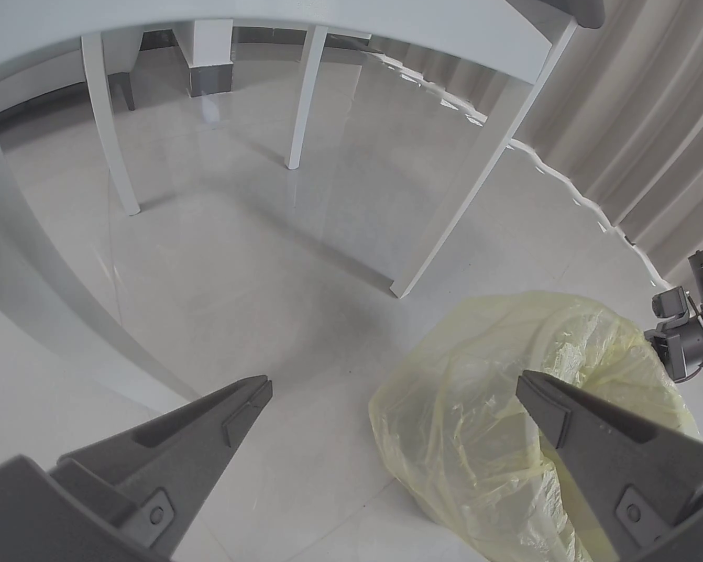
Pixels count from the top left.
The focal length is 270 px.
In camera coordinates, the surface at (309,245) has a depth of 47.0 cm.
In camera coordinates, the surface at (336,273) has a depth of 45.1 cm.
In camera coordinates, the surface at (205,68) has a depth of 62.1 cm.
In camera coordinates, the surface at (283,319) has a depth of 38.8 cm.
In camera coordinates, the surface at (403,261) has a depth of 49.8 cm.
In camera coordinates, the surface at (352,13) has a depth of 6.0 cm.
